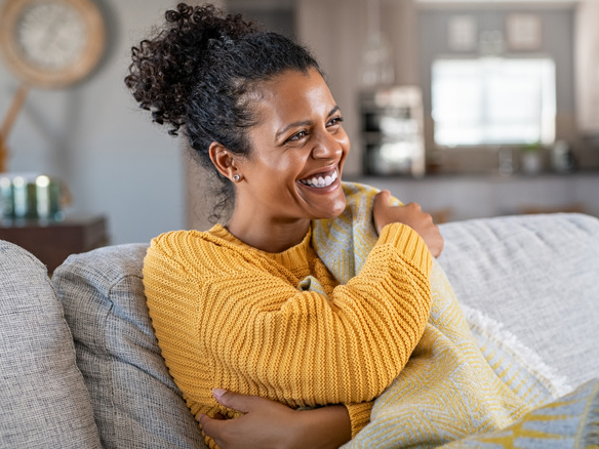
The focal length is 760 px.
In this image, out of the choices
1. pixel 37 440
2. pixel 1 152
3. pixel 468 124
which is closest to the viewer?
pixel 37 440

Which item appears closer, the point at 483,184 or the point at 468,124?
the point at 483,184

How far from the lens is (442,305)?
125 cm

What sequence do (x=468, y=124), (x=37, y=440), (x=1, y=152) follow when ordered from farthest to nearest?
(x=468, y=124) → (x=1, y=152) → (x=37, y=440)

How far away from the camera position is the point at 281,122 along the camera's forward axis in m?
1.24

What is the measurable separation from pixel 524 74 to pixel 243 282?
9079mm

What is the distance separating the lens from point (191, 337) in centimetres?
118

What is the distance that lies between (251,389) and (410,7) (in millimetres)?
7713

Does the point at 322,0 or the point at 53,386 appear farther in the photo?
the point at 322,0

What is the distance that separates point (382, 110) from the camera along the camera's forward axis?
832cm

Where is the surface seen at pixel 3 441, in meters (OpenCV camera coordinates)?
(-0.39, 0.28, 1.02)

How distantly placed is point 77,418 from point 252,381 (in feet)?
0.83

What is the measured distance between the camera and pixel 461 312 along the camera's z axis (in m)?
1.31

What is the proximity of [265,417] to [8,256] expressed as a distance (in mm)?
457

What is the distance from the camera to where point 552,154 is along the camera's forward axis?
29.9ft

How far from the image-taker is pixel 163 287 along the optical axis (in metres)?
1.22

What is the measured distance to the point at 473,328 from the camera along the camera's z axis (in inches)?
56.0

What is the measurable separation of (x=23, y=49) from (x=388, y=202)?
4574mm

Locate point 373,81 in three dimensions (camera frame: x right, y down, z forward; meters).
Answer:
(0.66, -1.28, 6.76)

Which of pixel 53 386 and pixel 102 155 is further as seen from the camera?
pixel 102 155

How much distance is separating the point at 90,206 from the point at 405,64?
4258 millimetres

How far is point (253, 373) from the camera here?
43.6 inches

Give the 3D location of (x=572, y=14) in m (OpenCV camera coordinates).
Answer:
(3.39, -2.60, 9.28)
